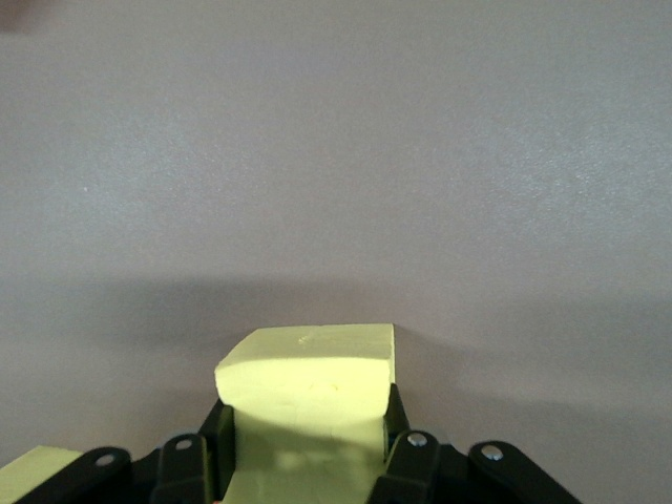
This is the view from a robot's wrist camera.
Check if point [278, 62] is closer to camera than point [46, 485].
Answer: No.
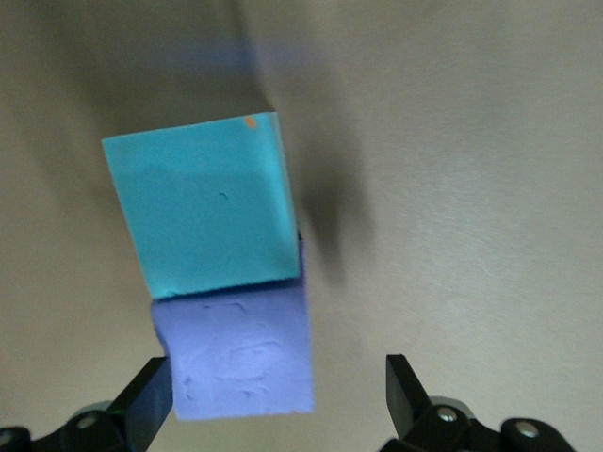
Check if point [404, 398] is closer to camera than point [578, 283].
Answer: Yes.
